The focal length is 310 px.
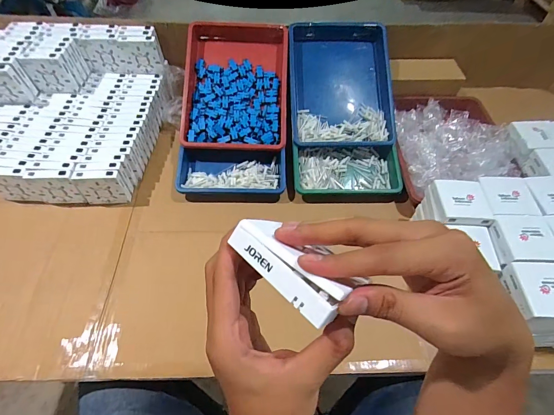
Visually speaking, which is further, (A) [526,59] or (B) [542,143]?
(A) [526,59]

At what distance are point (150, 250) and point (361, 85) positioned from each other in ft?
2.034

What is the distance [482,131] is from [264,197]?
535 mm

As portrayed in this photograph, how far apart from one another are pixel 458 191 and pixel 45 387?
1.416 metres

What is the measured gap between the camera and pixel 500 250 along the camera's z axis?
1.711 ft

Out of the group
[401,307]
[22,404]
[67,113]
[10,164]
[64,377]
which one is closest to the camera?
[401,307]

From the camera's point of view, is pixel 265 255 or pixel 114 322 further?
pixel 114 322

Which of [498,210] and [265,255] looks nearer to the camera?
[265,255]

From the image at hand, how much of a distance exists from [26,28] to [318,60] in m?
0.711

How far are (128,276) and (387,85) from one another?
2.334 feet

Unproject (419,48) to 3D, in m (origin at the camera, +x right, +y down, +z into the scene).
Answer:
(0.417, -0.466, 0.922)

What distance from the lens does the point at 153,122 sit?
772 mm

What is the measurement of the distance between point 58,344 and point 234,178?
433mm

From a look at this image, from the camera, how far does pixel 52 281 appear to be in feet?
1.913

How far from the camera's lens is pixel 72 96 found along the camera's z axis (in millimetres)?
753

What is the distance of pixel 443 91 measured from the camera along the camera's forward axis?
2.655ft

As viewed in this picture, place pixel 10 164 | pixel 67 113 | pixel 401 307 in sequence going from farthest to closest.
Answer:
pixel 67 113
pixel 10 164
pixel 401 307

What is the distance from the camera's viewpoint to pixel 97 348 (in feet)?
1.712

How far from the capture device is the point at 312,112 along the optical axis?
756 millimetres

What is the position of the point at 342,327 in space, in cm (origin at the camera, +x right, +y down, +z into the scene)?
(4.2, 7.7, 20.2)

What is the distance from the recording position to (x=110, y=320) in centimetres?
55.0

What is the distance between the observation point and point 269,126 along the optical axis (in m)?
0.728

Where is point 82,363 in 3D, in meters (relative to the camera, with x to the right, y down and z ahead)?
(-0.314, 0.251, 0.507)
